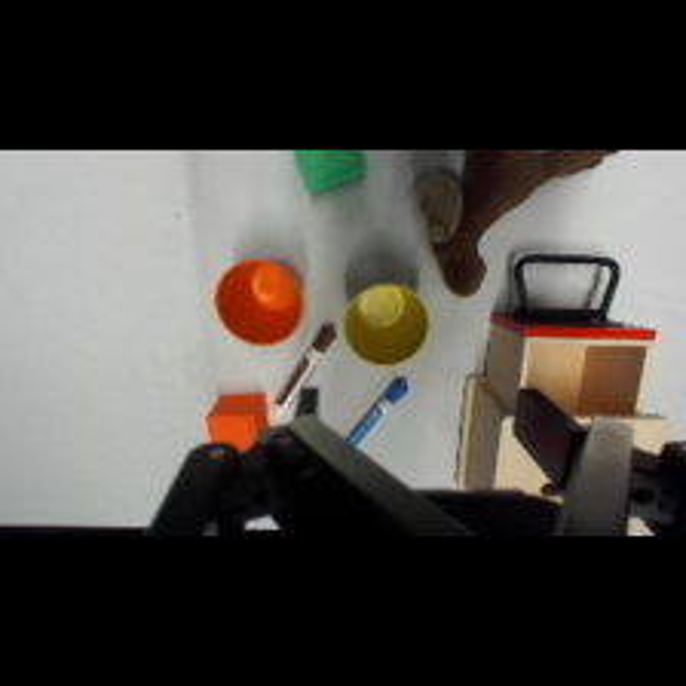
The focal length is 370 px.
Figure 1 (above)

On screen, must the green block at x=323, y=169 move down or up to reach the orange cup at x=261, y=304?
Down.
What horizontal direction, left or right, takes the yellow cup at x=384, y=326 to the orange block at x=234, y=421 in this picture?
Left.
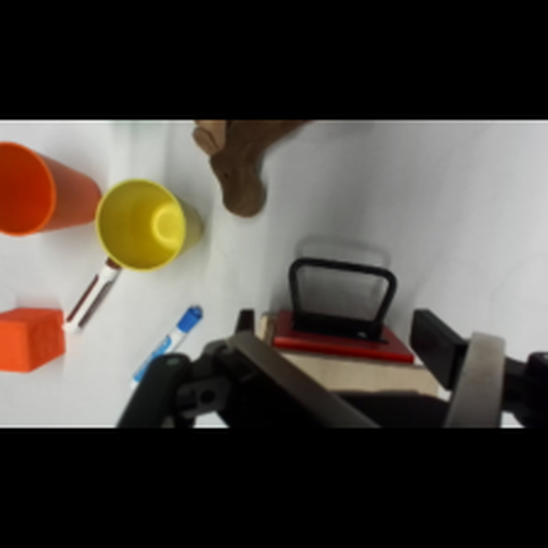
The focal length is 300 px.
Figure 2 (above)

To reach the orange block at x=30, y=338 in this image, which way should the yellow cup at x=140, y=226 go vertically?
Down.
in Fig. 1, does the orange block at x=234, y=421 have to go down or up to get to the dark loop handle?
Up.
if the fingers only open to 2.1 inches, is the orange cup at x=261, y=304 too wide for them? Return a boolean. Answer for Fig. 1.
True
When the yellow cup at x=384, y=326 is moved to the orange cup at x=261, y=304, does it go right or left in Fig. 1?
Left.
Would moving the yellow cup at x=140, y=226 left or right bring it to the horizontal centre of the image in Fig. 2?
Right.
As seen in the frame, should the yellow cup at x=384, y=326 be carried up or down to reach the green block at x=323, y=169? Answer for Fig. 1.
Up.
